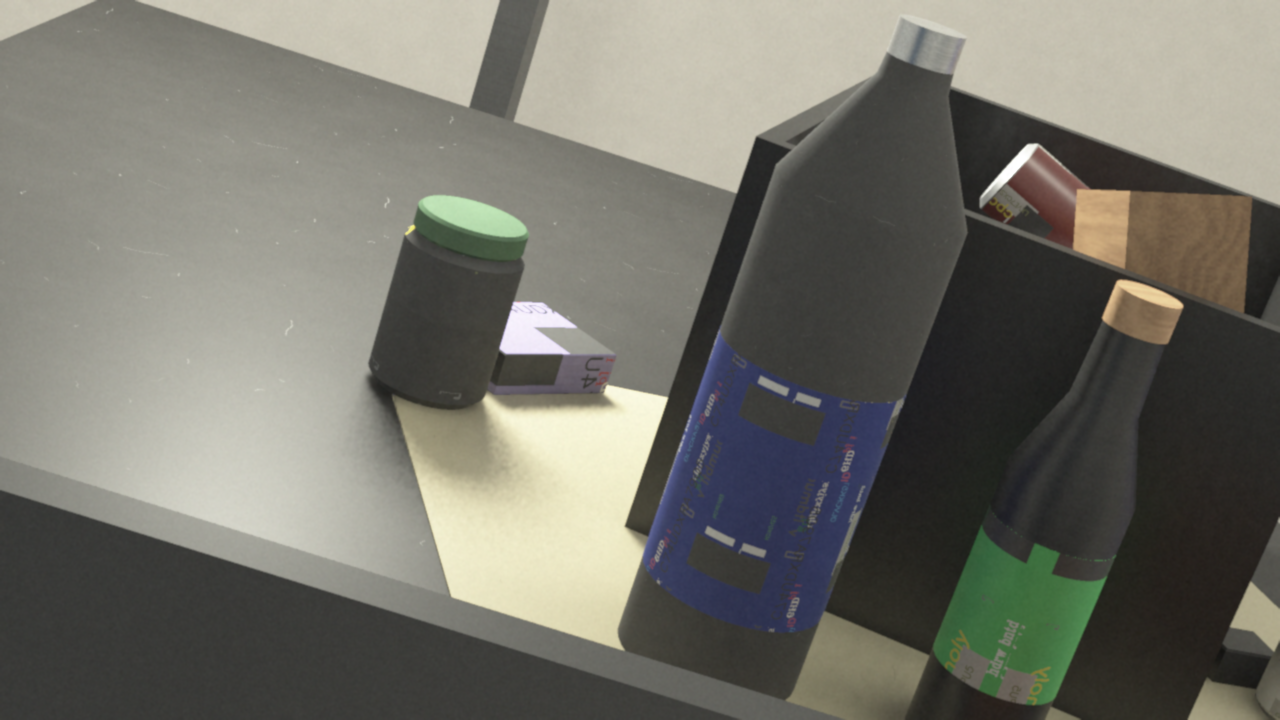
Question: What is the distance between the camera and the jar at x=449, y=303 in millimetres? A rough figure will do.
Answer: 1089

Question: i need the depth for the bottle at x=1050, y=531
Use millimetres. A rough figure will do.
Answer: 867

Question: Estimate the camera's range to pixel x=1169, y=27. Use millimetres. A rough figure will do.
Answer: 4296

